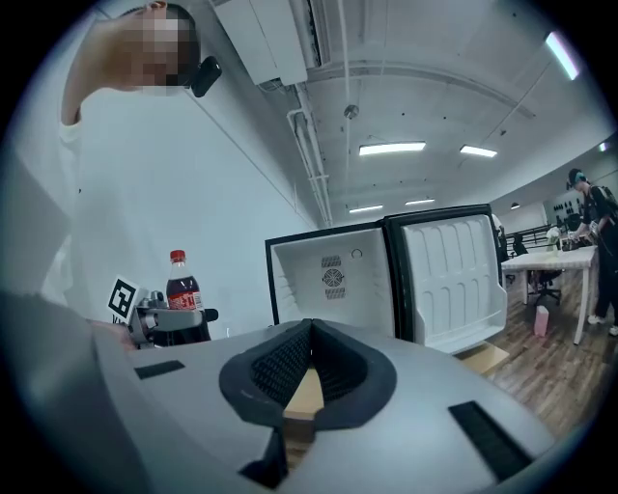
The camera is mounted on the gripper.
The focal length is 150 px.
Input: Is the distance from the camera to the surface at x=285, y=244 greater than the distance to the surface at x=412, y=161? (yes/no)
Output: no
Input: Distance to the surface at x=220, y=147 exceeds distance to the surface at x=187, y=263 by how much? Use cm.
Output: 24.6cm
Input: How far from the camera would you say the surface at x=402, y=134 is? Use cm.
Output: 233.5cm
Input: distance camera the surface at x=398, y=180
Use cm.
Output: 401.4cm
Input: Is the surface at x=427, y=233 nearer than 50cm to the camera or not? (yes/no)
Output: yes
